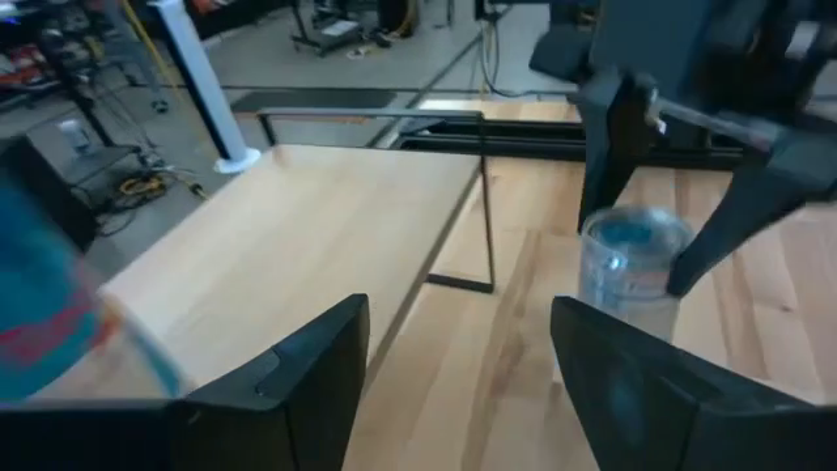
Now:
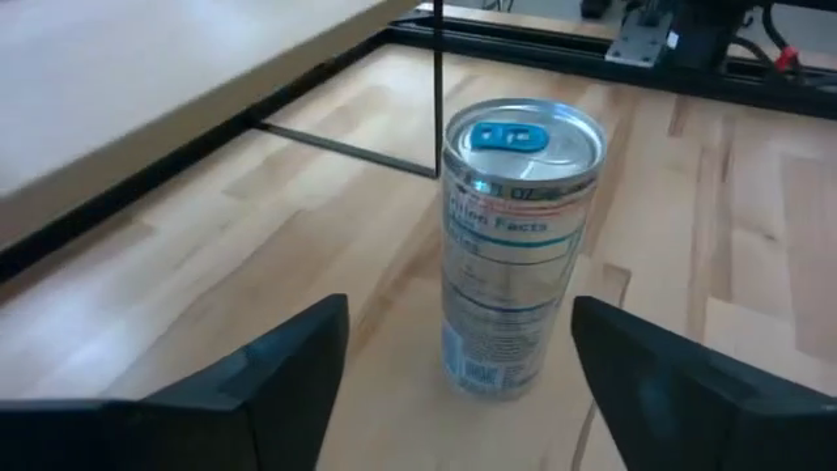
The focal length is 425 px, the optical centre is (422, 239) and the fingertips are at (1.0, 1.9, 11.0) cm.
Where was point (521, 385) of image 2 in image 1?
out of view
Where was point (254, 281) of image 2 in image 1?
[370, 418]
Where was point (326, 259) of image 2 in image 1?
[423, 388]
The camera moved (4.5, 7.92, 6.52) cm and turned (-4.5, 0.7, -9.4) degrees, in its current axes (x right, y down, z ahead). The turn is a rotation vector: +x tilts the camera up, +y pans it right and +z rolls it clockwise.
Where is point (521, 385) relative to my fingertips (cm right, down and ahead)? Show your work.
Same point in image 1: out of view, so can't triangulate
Depth by eye: about 20.8 cm
Right of the camera = (x - centre x) * depth / focal length = (521 - 422) * 20.8 / 425 = 4.8 cm
Down from the camera = (y - centre y) * depth / focal length = (385 - 239) * 20.8 / 425 = 7.1 cm
Offset = (right, down, depth) - fingertips = (4.8, 7.1, 20.8) - (1.0, 1.9, 11.0) = (3.8, 5.2, 9.8) cm
Is that point where the fingertips would close? no
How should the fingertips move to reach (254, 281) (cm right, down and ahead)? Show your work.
Same point in image 1: (370, 418)
Lens distortion: small
With the camera's turn undone = (370, 418) rotated by (4.5, -0.7, 9.4) degrees = (341, 369)
Shift in y = 369 - 281 = 88 px
Pixels from centre = 369 - 239 = 130 px
Depth = (focal length * move down - pixels from centre * move ahead) / shift = (425 * 7.92 - 130 * 6.52) / 88 = (3366 - 847.6) / 88 = 2518.4 / 88 = 28.6 cm
Right of the camera = (x - centre x) * depth / focal length = (254 - 422) * 28.6 / 425 = -11.3 cm
Down from the camera = (y - centre y) * depth / focal length = (281 - 239) * 28.6 / 425 = 2.8 cm
Offset = (right, down, depth) - fingertips = (-11.3, 2.8, 28.6) - (1.0, 1.9, 11.0) = (-12.3, 0.9, 17.6) cm
Is that point where the fingertips would close? no
